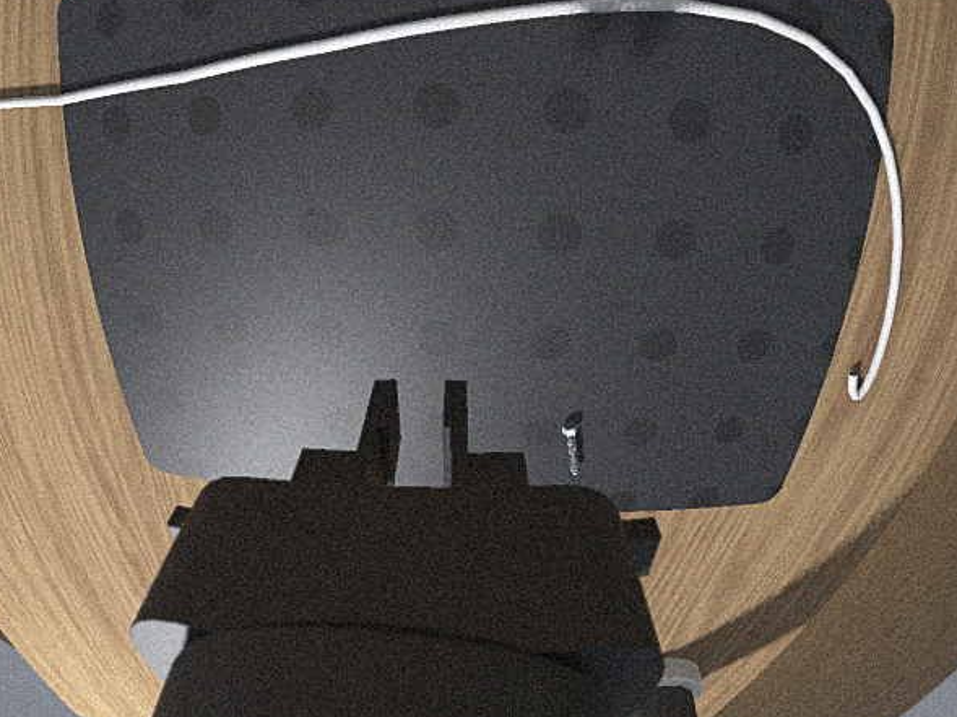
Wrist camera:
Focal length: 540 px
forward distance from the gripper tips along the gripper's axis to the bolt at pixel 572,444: 0.079 m
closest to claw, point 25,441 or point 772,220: point 772,220
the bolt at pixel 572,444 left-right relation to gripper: right
